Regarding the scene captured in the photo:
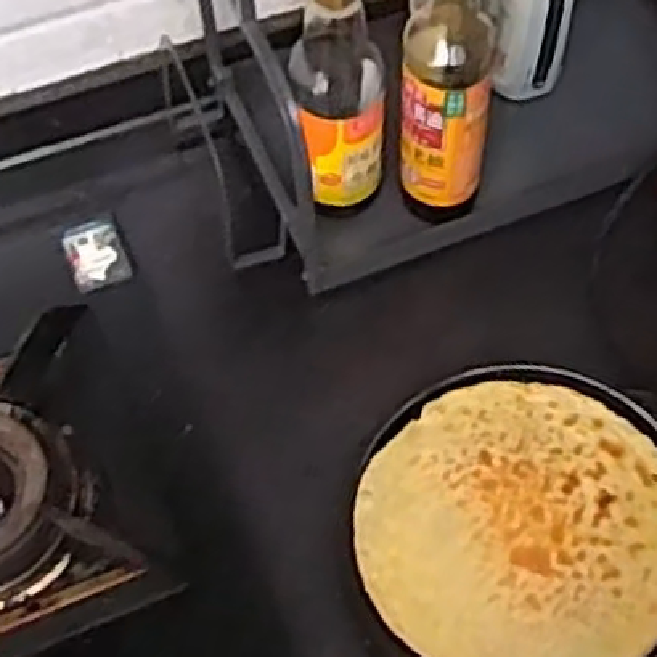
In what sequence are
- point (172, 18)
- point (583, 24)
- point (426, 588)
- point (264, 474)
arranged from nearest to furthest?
1. point (426, 588)
2. point (264, 474)
3. point (172, 18)
4. point (583, 24)

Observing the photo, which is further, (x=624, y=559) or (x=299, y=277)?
(x=299, y=277)

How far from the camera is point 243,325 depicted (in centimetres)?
84.0

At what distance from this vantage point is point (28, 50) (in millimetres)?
868

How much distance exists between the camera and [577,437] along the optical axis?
73.3cm

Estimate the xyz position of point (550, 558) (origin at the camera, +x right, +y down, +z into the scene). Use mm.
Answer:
(148, 153, 684)

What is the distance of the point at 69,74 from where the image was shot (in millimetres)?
896

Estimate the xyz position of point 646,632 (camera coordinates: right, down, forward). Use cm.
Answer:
(20.9, 19.9, 65.9)

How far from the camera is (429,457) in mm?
729

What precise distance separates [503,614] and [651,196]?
1.286 ft

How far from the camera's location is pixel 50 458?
2.520 feet

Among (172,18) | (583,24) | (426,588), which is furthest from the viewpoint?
(583,24)

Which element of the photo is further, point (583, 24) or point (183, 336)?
point (583, 24)

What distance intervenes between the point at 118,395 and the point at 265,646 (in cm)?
22.2

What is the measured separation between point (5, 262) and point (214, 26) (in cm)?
28.7

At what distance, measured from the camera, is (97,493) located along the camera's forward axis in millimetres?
765

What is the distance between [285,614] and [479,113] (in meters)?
0.385

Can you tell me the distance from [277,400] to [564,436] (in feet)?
0.719

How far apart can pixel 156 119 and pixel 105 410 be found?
0.276 metres

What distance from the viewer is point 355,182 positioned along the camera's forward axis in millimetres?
841

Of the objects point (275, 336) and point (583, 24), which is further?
point (583, 24)

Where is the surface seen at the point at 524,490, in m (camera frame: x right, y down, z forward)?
(0.135, 0.111, 0.709)

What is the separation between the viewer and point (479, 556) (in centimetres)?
68.7
